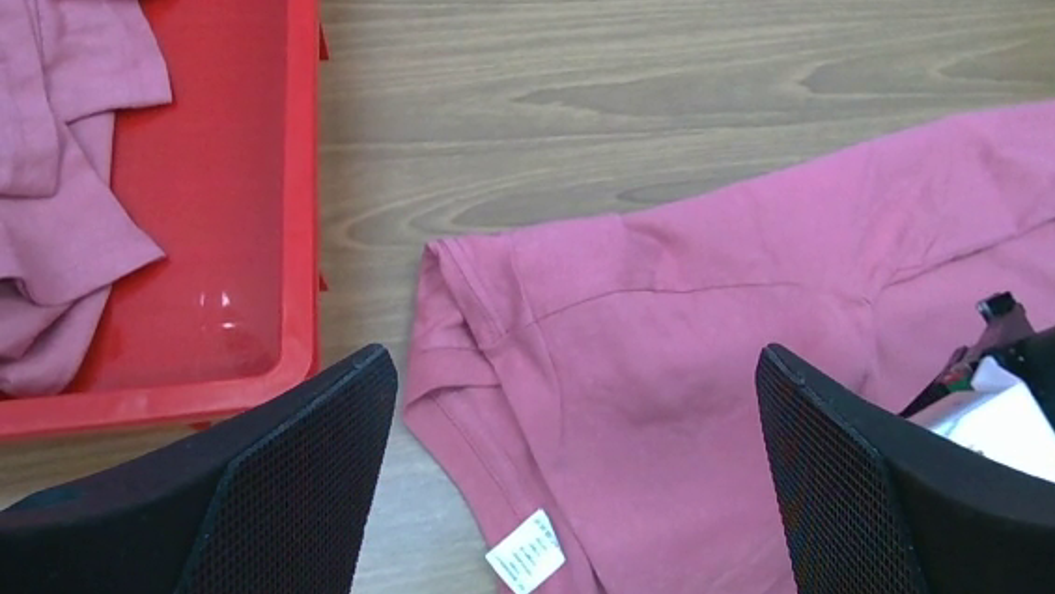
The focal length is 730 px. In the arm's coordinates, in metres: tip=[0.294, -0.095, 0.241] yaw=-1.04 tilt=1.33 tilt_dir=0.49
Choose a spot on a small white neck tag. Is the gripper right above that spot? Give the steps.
Small white neck tag: at (529, 555)
Spot straight below the gripper: (517, 511)
Gap right in the image ≈ 0.007 m
Gap up in the image ≈ -0.020 m
Image right, in the arm's axes = (cos(yaw), sin(yaw)) = (cos(-1.04), sin(-1.04)) = (0.506, -0.862)
Image up, in the arm's axes = (-sin(yaw), cos(yaw)) = (0.862, 0.506)
Move = gap right * image right + gap up * image up = 0.007 * (0.506, -0.862) + (-0.020) * (0.862, 0.506) = (-0.014, -0.016) m
New position = tip + move = (0.294, -0.095) + (-0.014, -0.016) = (0.280, -0.111) m
Length of the move = sqrt((-0.014)^2 + (-0.016)^2) = 0.021 m
Lined up (within 0.02 m)? 0.021 >= 0.02, so no
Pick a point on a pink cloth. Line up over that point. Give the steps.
Pink cloth: at (81, 56)
Spot straight below the gripper: (517, 511)
Gap right in the image ≈ -0.246 m
Gap up in the image ≈ 0.223 m
Image right, in the arm's axes = (cos(yaw), sin(yaw)) = (cos(-1.04), sin(-1.04)) = (0.506, -0.862)
Image up, in the arm's axes = (-sin(yaw), cos(yaw)) = (0.862, 0.506)
Move = gap right * image right + gap up * image up = -0.246 * (0.506, -0.862) + 0.223 * (0.862, 0.506) = (0.068, 0.325) m
New position = tip + move = (0.294, -0.095) + (0.068, 0.325) = (0.362, 0.230) m
Length of the move = sqrt(0.068^2 + 0.325^2) = 0.332 m
Lined up before moving (within 0.02 m)? 0.332 >= 0.02, so no
